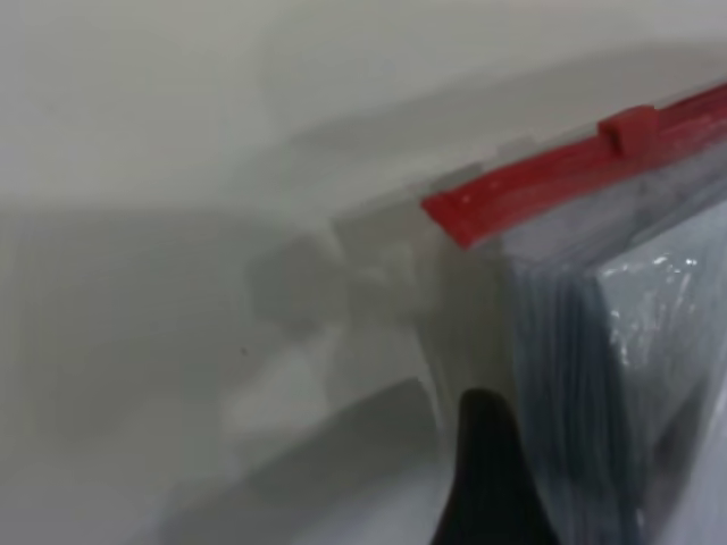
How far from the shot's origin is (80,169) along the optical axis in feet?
0.388

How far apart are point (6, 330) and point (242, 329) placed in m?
0.038

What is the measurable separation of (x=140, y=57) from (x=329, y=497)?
8.9cm

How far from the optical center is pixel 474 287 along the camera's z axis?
15.4cm

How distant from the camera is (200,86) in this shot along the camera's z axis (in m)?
0.129

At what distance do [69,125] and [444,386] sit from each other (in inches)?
3.47

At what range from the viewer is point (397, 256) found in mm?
146

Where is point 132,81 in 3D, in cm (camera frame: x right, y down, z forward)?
(-4.2, -3.5, 12.3)

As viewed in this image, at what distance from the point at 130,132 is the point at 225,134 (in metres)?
0.017

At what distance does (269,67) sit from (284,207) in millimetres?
27

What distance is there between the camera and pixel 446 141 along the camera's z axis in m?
0.153

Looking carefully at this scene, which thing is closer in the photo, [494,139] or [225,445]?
[225,445]

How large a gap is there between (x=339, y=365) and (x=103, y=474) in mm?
46

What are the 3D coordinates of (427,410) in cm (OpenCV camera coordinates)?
(1.2, 2.7, 14.7)

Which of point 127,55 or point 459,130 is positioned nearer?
point 127,55

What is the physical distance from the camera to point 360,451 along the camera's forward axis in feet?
0.453

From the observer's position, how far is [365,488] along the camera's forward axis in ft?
0.457

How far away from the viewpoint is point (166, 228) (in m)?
0.124

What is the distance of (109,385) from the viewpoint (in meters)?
0.117

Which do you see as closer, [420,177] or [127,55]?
[127,55]

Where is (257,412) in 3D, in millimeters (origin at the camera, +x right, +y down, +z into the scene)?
(-21, 24, 128)
